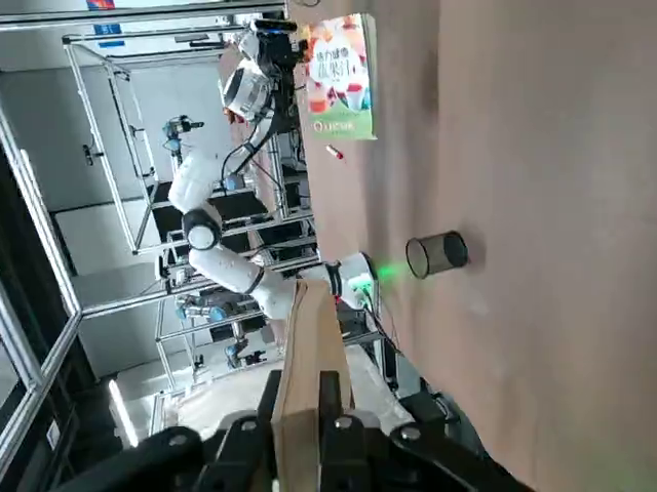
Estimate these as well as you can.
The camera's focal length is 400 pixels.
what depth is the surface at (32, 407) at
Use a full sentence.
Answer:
Along the camera's viewing axis, the surface at (32, 407) is 1.236 meters out.
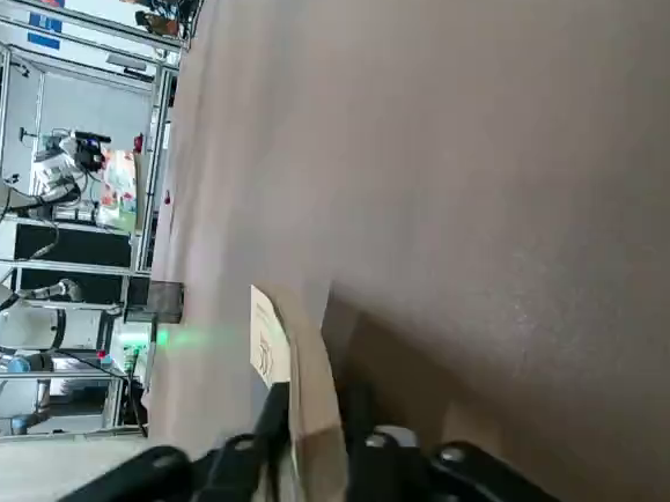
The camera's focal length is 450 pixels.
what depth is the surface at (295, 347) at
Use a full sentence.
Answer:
Along the camera's viewing axis, the surface at (295, 347) is 0.169 meters out.
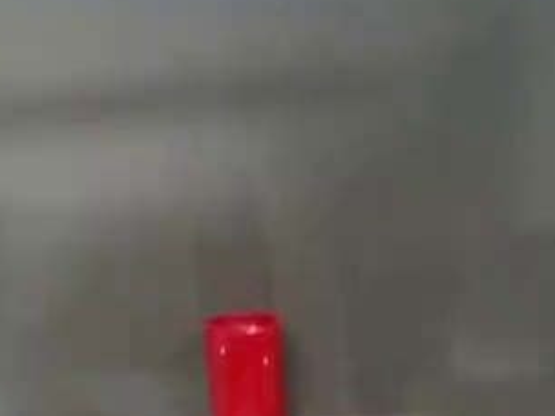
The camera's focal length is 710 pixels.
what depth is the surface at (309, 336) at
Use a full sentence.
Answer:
Along the camera's viewing axis, the surface at (309, 336) is 0.140 meters out.
